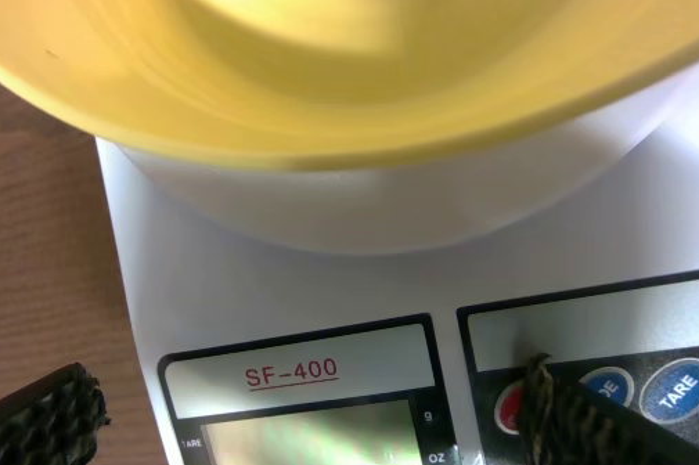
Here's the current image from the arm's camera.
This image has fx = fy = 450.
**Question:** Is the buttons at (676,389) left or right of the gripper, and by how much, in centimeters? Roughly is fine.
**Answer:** It comes to 8 centimeters to the right.

